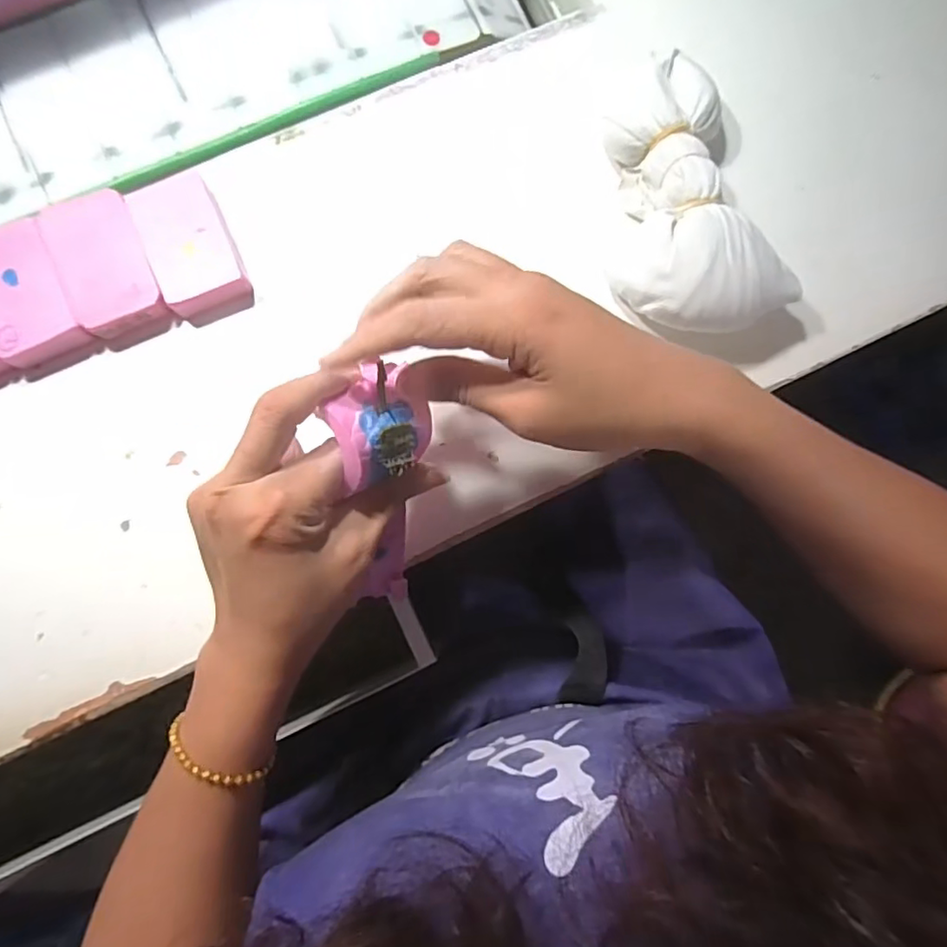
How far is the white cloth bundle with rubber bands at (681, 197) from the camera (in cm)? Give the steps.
Edges: (616, 74), (725, 332)
Real size ≈ 15.5 cm
Size in pixels = √((725 - 616)² + (332 - 74)²) = 280 px
Focal length ≈ 590 px
Depth = focal length · real size / size in pixels = 590 · 15.5 / 280 = 32.7 cm
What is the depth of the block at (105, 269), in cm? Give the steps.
Edges: (75, 198), (137, 342)
Real size ≈ 8.5 cm
Size in pixels = √((137 - 75)² + (342 - 198)²) = 157 px
Depth = focal length · real size / size in pixels = 590 · 8.5 / 157 = 31.9 cm
